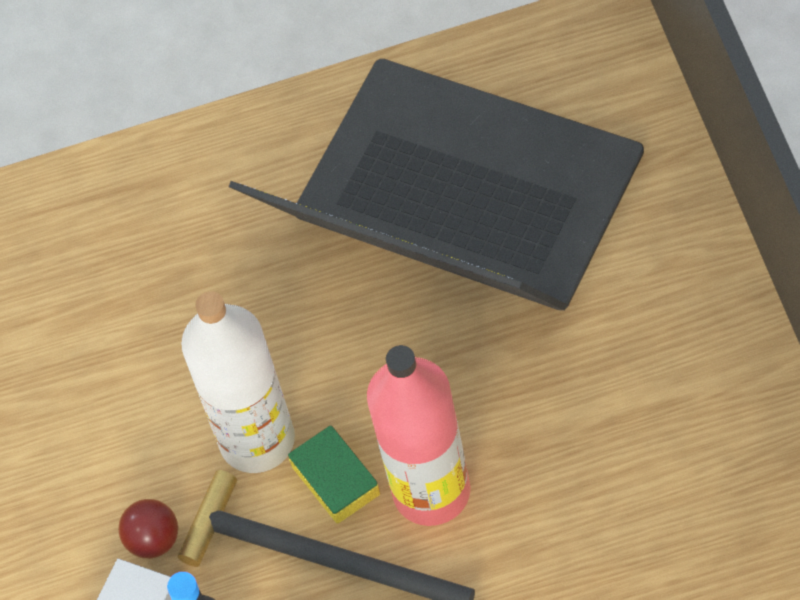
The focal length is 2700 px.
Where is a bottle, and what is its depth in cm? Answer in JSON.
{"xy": [419, 438], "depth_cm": 281.7}
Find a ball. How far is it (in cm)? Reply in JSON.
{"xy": [148, 528], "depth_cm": 296.8}
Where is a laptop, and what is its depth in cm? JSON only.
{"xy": [467, 183], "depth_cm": 320.4}
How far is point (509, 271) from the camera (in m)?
3.138
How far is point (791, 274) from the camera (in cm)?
298.2
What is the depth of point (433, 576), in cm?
294.9
